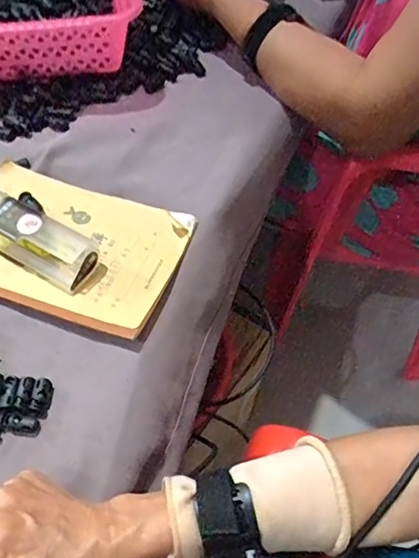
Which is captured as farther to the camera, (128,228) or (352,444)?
(128,228)

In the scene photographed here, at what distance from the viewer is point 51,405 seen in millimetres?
378

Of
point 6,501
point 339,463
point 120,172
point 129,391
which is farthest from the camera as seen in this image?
point 120,172

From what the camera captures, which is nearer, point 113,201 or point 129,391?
point 129,391

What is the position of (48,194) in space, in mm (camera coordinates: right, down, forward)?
(-157, -80, 498)

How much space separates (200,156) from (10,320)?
10.20 inches

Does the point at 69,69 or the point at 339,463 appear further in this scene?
the point at 69,69

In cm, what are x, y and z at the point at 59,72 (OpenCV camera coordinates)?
(-16.7, -22.5, 58.1)

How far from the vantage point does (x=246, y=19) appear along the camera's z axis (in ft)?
2.008

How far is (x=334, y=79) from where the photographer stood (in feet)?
1.942

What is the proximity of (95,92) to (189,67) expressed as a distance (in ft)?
0.387

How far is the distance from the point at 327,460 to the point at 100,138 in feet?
1.311

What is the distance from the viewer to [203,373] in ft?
1.547

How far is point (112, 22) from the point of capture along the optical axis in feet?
1.755

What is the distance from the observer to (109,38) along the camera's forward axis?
55.3 cm

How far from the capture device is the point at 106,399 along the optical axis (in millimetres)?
382

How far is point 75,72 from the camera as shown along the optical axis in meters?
0.587

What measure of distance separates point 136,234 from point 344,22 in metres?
0.521

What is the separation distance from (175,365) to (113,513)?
0.152 meters

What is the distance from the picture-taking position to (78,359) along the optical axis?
404mm

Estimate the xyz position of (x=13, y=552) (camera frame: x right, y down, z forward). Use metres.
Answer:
(-0.107, 0.149, 0.256)

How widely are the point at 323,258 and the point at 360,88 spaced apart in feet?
0.973

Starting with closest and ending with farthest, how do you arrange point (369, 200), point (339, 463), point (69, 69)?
point (339, 463) < point (69, 69) < point (369, 200)
